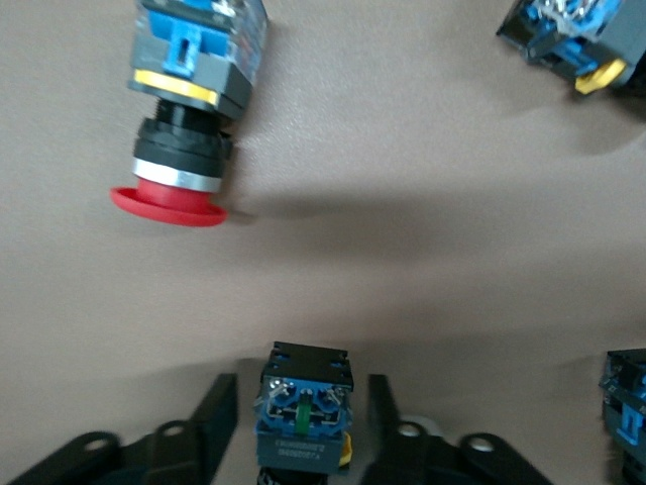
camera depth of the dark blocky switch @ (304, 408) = 14.3 cm
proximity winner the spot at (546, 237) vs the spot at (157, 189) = The spot at (157, 189)
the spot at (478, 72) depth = 14.7 cm
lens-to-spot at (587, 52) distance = 12.5 cm
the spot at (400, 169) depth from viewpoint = 15.4 cm
